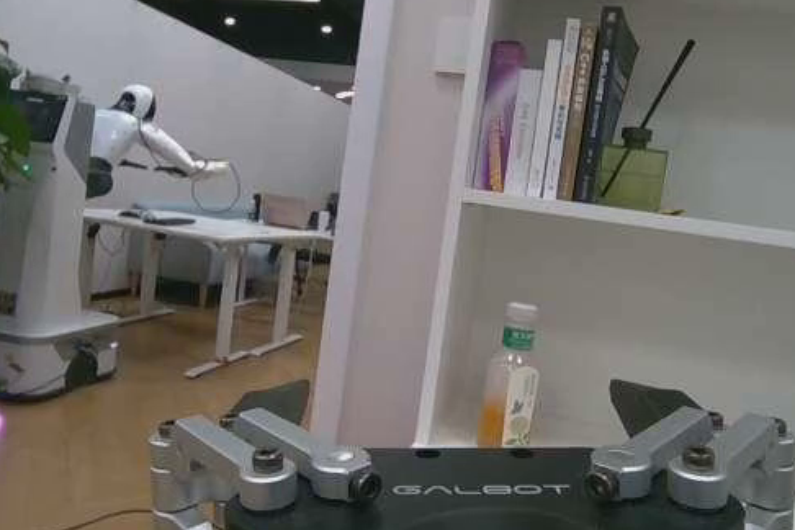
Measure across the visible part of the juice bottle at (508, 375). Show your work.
True size ≈ 6.3 cm
Edges: (488, 372), (537, 380)
Size in the image = √((537 − 488)² + (380 − 372)²) = 50 px
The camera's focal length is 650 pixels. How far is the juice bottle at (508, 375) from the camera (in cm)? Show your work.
Distance from the camera = focal length × true size / size in the image = 650 × 6.3 / 50 = 81.9 cm
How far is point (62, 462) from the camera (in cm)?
220.2
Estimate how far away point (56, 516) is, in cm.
188.6
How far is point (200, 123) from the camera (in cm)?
519.4
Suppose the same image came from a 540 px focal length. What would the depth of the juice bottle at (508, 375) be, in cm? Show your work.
Distance from the camera = focal length × true size / size in the image = 540 × 6.3 / 50 = 68.0 cm
